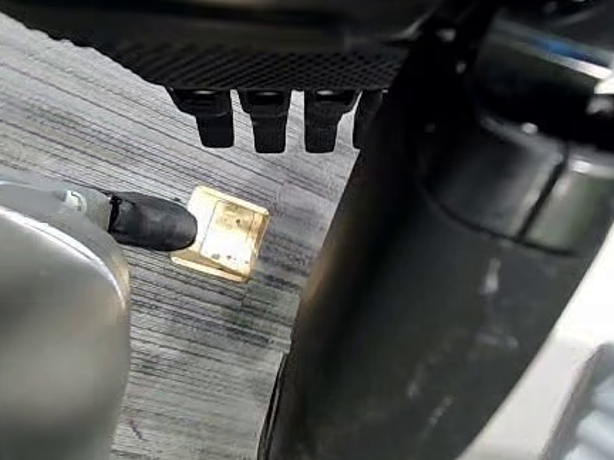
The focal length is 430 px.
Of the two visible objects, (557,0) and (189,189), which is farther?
(189,189)

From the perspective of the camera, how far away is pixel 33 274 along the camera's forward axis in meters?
0.110

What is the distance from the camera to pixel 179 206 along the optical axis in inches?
21.89

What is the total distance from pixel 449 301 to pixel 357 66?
0.148 feet

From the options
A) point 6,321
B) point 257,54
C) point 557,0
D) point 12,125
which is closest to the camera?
point 557,0

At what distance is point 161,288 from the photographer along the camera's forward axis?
56.9cm

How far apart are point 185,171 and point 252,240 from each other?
134mm

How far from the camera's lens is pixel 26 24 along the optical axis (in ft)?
0.198

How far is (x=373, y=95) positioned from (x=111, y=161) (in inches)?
19.98

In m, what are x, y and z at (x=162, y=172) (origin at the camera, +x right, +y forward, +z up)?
(-0.192, 0.567, 0.077)

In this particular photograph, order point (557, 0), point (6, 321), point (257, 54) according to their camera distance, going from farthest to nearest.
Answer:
point (6, 321), point (257, 54), point (557, 0)

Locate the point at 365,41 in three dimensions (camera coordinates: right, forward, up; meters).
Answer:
(0.008, 0.059, 0.026)

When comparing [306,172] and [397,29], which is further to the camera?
[306,172]

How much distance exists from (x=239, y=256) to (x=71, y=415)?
502mm

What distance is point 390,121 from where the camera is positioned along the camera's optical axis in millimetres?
51

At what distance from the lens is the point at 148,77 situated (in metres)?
0.081

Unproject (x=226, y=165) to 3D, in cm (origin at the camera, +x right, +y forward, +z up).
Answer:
(-11.2, 59.6, 9.0)

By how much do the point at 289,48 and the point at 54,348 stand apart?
0.091 m

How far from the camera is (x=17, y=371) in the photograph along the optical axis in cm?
9.3

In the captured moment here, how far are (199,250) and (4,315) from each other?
0.494 m

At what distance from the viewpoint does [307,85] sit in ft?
0.280

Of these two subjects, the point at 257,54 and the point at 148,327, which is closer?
the point at 257,54

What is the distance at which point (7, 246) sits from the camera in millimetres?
110
